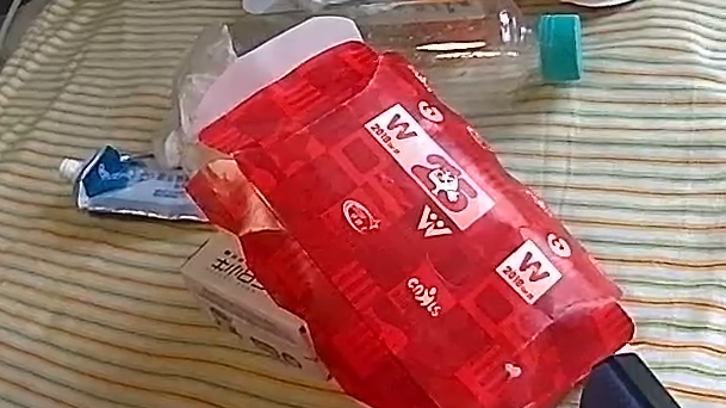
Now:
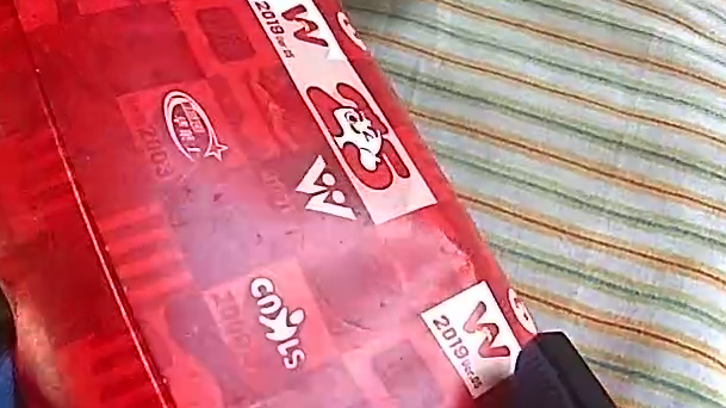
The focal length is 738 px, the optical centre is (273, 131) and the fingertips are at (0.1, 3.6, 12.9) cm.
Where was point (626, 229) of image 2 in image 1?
[703, 184]
